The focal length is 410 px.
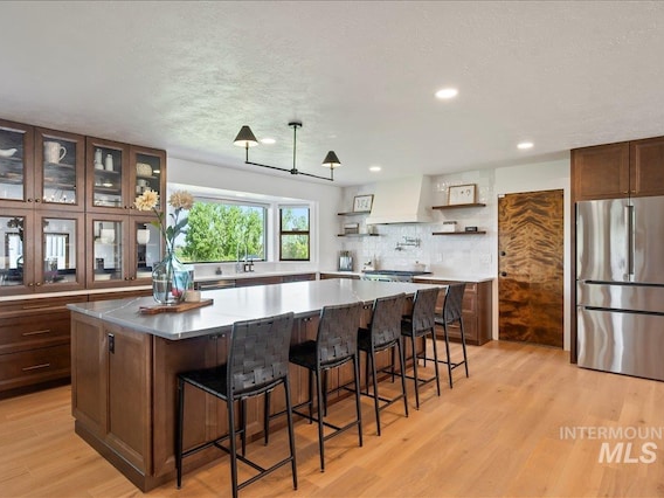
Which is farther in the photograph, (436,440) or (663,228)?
(663,228)

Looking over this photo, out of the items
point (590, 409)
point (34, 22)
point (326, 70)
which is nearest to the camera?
point (34, 22)

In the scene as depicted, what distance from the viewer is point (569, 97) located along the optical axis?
2.96 m

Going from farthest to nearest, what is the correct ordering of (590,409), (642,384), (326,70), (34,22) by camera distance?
(642,384) > (590,409) > (326,70) > (34,22)

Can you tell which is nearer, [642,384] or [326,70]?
[326,70]

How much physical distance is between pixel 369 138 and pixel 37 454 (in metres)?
3.57

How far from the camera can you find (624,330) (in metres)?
4.11

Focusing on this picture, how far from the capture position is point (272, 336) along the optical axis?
213 cm

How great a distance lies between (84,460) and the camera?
247cm

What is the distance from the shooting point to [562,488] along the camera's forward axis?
2197 millimetres

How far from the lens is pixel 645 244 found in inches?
156

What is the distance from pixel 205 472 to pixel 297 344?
957 mm

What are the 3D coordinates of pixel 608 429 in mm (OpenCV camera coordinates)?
(1921, 1255, 2879)

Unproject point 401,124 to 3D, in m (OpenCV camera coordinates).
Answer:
(0.61, -1.09, 3.61)

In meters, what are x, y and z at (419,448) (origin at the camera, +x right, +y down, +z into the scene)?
(0.55, 1.27, 2.63)

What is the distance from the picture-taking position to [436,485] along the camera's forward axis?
2218 millimetres

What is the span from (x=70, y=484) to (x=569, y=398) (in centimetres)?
365

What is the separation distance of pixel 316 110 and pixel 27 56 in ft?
6.03

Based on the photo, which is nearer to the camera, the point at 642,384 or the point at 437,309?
the point at 642,384

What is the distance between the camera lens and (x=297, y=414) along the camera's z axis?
281 centimetres

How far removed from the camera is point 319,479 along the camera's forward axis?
2.27 meters

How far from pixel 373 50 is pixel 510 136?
2306mm

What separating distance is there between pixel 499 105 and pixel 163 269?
8.81 ft
